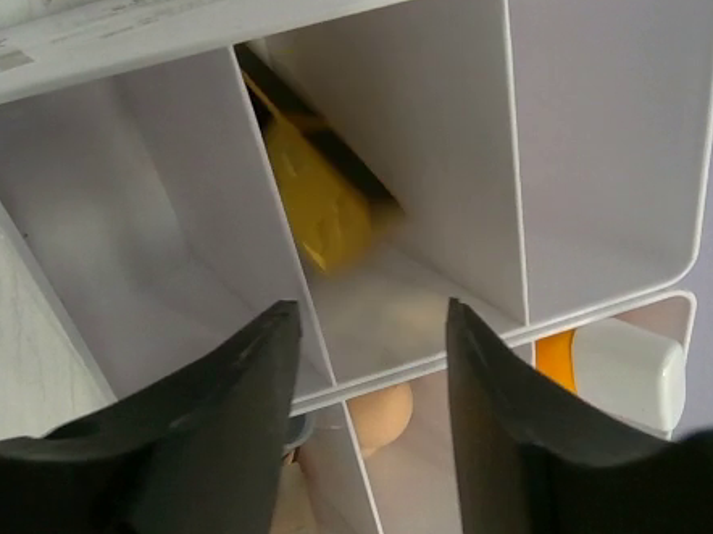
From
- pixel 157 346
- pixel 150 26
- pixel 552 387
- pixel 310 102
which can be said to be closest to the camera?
pixel 552 387

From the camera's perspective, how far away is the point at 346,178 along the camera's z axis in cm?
20.0

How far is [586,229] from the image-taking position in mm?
189

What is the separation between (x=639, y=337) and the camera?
0.553ft

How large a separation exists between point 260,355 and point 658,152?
0.120 meters

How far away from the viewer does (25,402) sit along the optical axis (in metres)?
0.220

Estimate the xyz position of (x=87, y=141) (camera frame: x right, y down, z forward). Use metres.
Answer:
(-0.081, -0.038, 0.194)

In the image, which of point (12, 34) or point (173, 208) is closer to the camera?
point (12, 34)

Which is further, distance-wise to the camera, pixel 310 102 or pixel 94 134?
pixel 310 102

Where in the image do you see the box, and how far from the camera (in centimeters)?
(615, 89), 16.2 centimeters

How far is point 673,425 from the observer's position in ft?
0.577

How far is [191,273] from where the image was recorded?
0.221 meters

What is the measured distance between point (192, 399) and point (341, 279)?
116mm

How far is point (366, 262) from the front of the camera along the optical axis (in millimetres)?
207

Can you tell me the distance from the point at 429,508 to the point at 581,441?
18.4 centimetres

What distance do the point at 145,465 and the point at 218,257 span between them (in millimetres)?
141

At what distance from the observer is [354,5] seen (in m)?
0.115

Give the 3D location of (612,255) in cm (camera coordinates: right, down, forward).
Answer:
(7.6, -0.3, 18.4)
